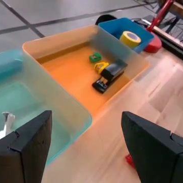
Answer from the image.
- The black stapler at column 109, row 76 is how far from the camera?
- I'd estimate 36.3 cm.
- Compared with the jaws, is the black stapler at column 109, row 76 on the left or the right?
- Right for the black stapler at column 109, row 76.
